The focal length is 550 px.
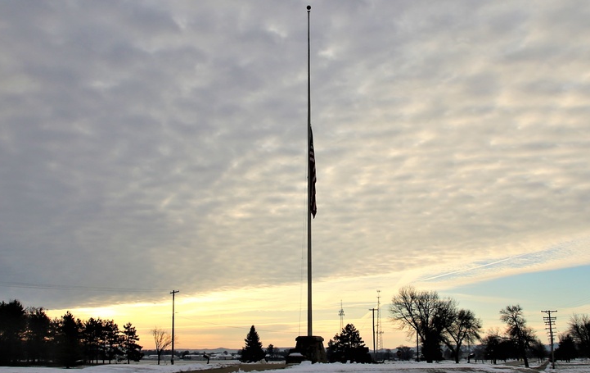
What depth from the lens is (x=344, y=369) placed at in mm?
29056

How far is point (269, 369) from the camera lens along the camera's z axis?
31.8m

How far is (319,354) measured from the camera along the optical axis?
1407 inches

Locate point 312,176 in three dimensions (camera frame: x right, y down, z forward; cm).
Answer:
(119, -63, 3635)

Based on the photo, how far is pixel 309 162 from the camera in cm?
3619

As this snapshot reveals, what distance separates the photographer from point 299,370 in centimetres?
2894

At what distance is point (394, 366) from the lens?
35.9 meters

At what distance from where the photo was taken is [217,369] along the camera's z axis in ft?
123

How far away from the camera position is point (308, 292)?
1407 inches

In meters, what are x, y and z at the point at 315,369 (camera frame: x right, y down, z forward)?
(1.12, 9.63, 28.88)

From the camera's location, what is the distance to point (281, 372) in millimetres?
27467
